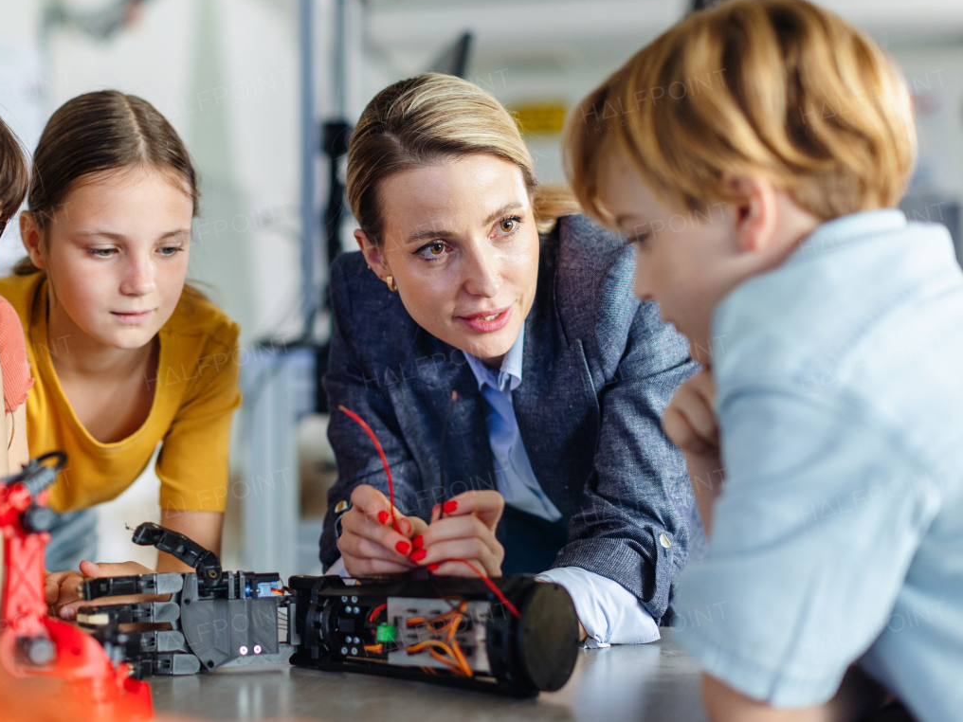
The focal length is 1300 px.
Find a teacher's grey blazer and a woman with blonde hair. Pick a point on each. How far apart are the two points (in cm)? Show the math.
Teacher's grey blazer: at (554, 405), depth ≈ 106.7 cm
Woman with blonde hair: at (496, 375), depth ≈ 111.5 cm
Gap in the image plane ≈ 4.7 cm
Depth gap = 111.5 − 106.7 = 4.8 cm
Distance = √(gap in the image plane² + depth gap²) = √(4.7² + 4.8²) = 6.7 cm
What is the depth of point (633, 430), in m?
1.000
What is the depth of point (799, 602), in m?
0.632
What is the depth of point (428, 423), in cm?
113.7
